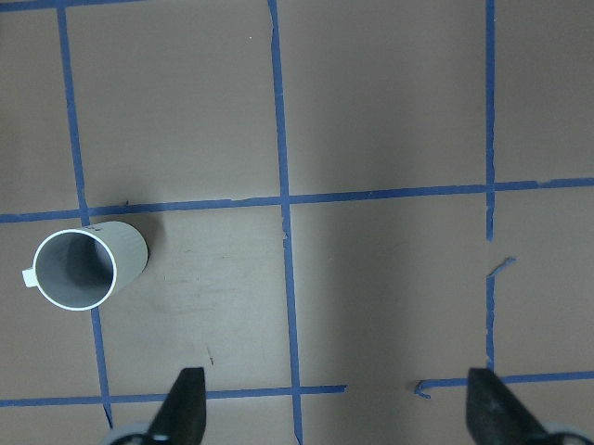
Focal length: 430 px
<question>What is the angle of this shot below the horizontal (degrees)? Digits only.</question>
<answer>83</answer>
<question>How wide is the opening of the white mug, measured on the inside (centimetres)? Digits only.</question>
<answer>8.0</answer>
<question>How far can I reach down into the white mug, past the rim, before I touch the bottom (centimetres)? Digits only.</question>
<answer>9.1</answer>
